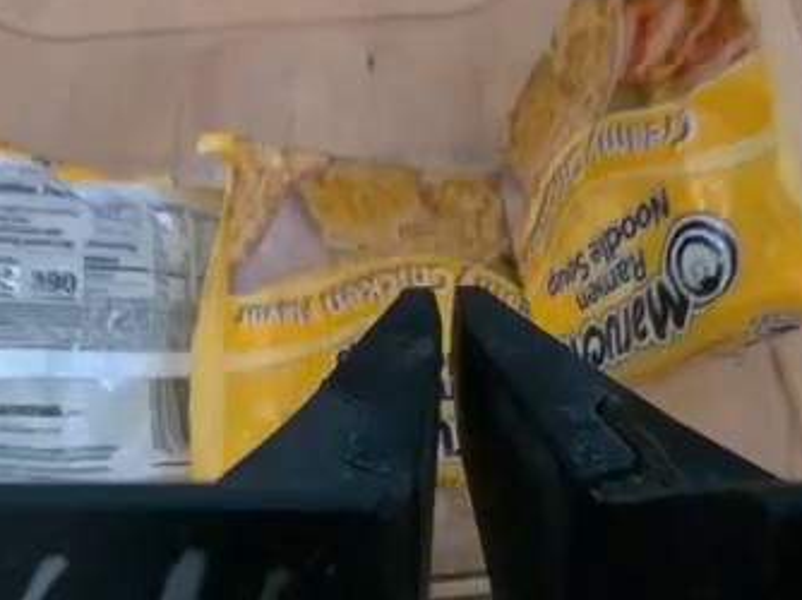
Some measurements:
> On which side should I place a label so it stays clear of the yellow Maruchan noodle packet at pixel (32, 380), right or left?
right
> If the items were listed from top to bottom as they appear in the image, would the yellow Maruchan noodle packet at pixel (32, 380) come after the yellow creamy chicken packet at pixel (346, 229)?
yes
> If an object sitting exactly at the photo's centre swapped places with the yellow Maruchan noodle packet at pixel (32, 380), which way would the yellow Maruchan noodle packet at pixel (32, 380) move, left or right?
right
